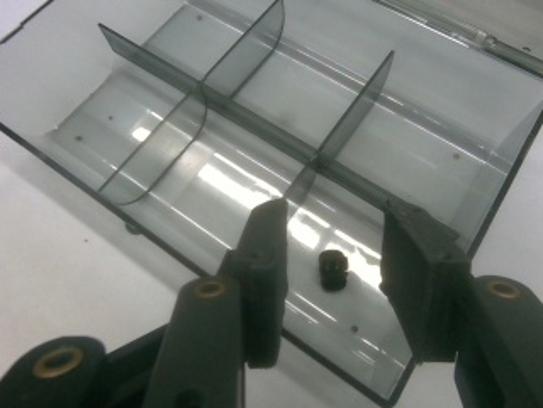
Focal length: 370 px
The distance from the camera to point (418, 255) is seven centimetres.
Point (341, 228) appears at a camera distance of fifteen centimetres.
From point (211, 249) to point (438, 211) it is ten centimetres.
